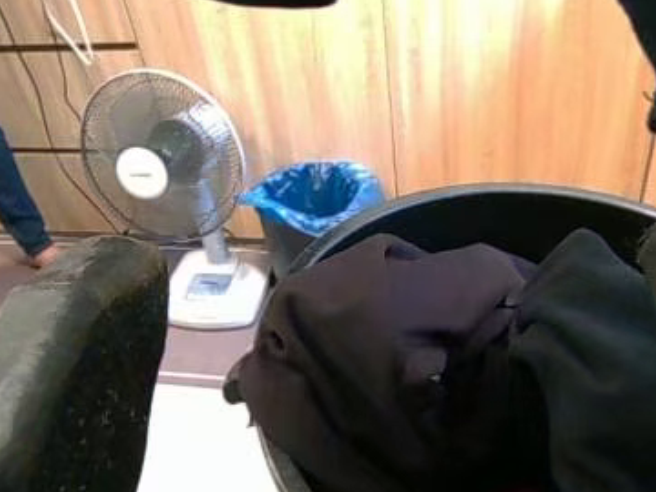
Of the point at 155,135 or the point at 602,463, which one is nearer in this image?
the point at 602,463

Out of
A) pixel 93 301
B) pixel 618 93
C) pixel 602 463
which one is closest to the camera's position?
pixel 93 301

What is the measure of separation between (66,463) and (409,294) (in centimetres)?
30.5

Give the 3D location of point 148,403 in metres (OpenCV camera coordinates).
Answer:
(-0.020, 0.018, 0.084)

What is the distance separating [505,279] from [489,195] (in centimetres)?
9.9

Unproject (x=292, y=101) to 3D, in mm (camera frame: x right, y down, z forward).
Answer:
(-66, -276, 1435)

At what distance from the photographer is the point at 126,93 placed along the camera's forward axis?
134.0cm

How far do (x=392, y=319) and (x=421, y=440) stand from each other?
0.186 feet

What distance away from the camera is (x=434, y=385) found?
1.081ft

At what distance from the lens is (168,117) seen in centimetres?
133.3

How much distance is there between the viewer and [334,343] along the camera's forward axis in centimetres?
33.5

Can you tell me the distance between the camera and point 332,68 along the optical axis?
1368mm

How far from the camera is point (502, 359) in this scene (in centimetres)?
33.4

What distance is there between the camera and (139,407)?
0.08m

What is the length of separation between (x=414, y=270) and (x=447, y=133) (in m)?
1.03

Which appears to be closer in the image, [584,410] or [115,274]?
[115,274]

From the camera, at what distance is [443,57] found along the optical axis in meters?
1.29

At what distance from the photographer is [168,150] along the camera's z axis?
134.4 cm

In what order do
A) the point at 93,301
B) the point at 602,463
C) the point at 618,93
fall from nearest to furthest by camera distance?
1. the point at 93,301
2. the point at 602,463
3. the point at 618,93

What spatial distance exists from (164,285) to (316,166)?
1.40m

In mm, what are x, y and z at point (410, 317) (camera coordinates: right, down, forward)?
(40, 35, 349)

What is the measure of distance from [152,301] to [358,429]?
0.26 meters

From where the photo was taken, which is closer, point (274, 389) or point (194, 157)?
point (274, 389)
